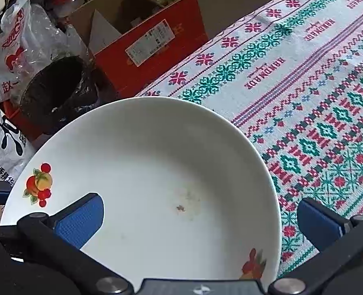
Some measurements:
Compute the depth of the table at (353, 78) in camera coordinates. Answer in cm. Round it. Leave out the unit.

20

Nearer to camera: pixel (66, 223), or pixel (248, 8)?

pixel (66, 223)

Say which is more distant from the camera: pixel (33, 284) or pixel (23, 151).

pixel (23, 151)

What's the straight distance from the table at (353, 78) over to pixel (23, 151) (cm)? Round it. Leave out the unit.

79

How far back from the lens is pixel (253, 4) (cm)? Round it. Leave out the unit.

117

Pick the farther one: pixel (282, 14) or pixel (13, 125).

pixel (13, 125)

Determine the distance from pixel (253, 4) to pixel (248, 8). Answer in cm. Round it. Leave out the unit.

4

